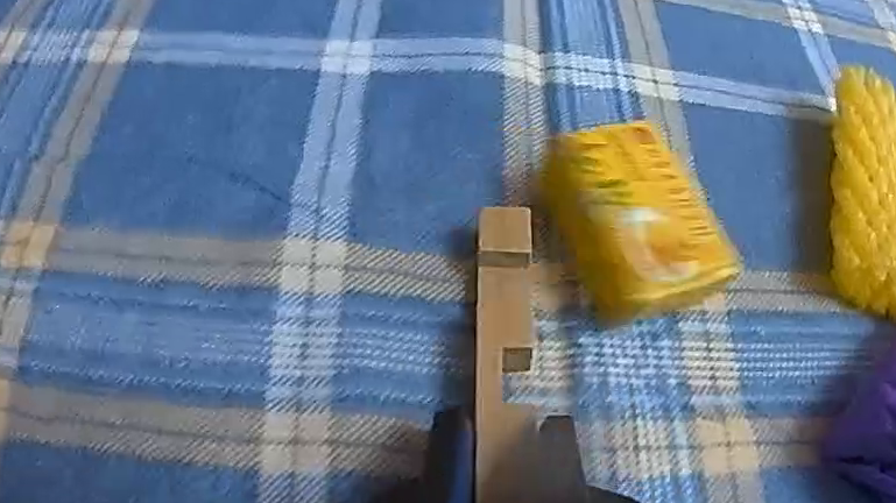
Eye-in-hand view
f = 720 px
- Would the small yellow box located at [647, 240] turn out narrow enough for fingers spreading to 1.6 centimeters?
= No
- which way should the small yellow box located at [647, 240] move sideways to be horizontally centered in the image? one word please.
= left
